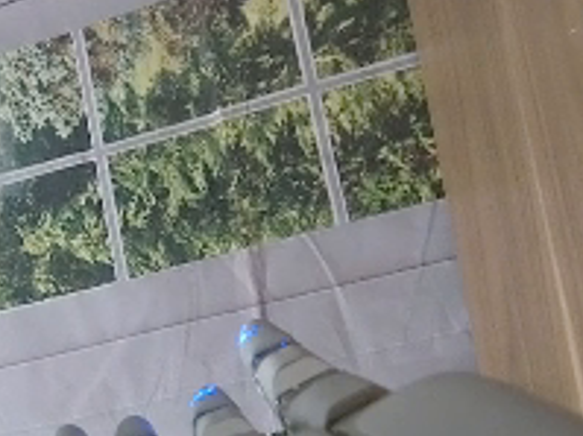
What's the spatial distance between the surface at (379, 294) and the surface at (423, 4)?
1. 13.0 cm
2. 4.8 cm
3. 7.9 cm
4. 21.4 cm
4
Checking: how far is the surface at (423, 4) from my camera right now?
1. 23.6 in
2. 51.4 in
1
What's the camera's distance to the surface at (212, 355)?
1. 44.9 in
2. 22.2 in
2
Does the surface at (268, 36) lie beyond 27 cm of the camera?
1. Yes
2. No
1
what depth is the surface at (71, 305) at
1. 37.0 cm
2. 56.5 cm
2
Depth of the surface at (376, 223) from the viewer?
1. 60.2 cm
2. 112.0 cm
1
